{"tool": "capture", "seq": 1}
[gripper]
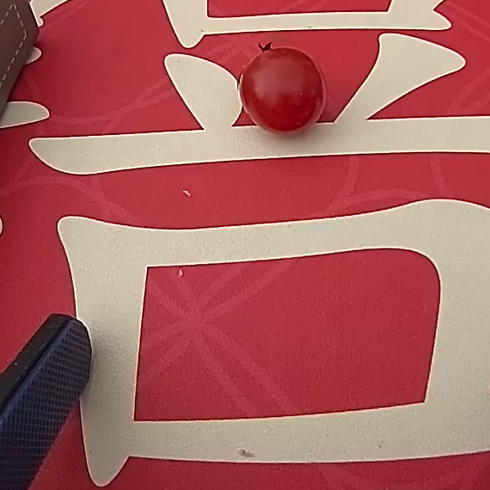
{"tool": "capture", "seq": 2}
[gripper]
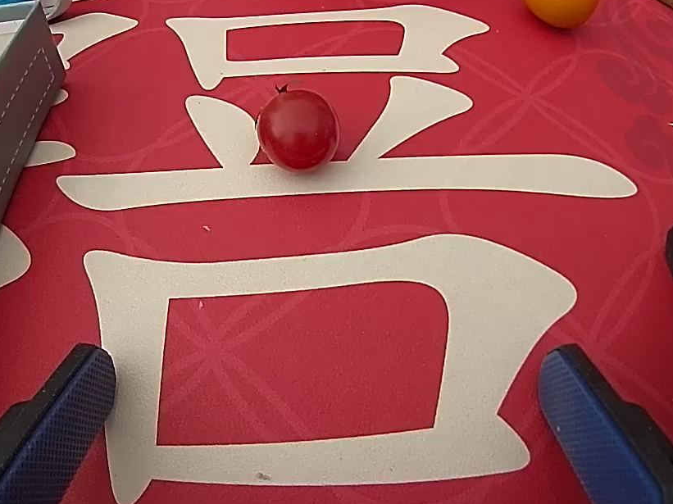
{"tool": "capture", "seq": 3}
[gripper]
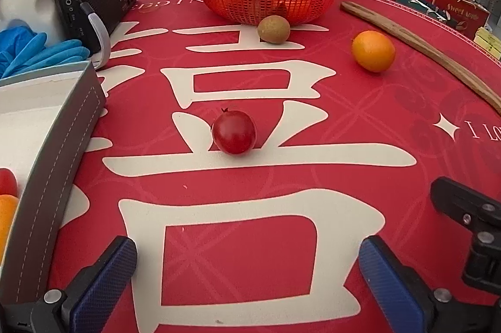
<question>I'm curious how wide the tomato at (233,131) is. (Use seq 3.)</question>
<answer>22 mm</answer>
